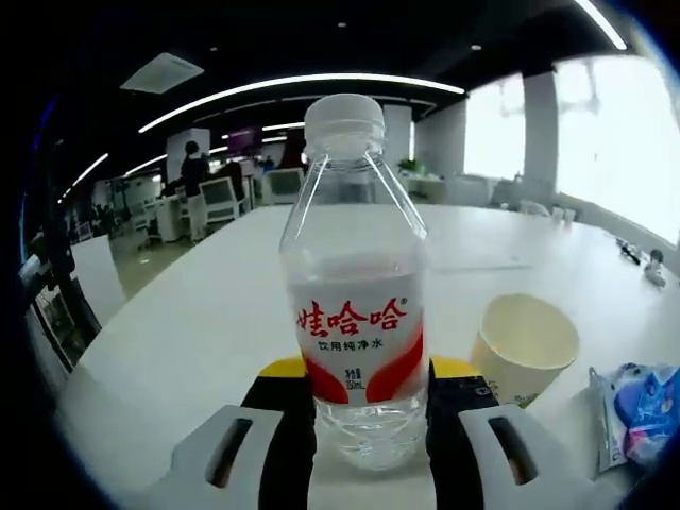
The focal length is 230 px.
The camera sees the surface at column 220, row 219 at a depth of 232.9 centimetres.
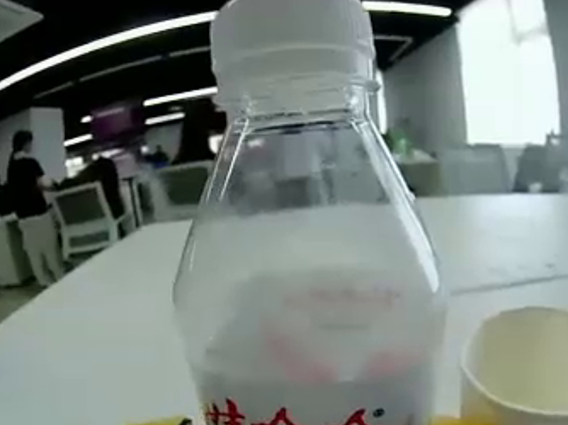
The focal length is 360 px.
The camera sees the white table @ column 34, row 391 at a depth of 21.4 centimetres.
